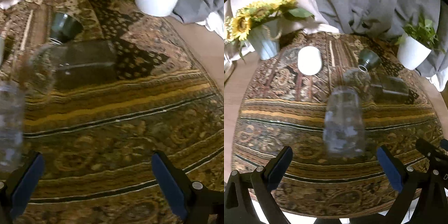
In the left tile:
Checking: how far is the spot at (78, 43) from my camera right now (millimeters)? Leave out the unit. 222
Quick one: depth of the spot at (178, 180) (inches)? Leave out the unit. 3.1
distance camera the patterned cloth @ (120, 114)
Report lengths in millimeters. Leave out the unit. 232
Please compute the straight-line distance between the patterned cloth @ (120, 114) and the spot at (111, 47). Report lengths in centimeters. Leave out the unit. 10.3
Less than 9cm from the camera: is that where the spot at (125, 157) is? no
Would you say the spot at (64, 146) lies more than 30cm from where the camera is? no
